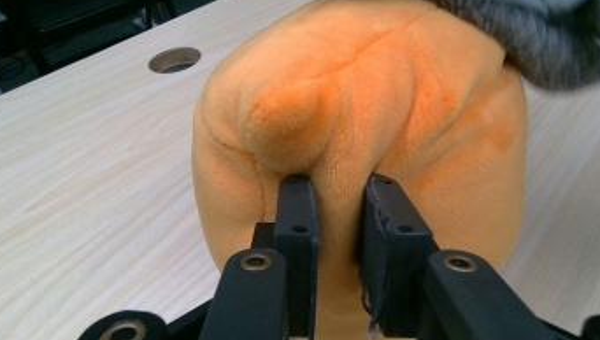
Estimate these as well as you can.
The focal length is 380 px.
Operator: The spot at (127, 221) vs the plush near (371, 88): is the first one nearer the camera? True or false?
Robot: false
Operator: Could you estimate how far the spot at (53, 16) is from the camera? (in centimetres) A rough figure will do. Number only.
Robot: 110
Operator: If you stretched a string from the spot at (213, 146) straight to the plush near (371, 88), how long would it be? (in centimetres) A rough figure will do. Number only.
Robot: 5
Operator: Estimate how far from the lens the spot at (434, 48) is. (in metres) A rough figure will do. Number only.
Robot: 0.12
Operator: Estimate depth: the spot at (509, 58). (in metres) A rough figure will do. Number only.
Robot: 0.13
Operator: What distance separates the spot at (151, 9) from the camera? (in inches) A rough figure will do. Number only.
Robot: 54
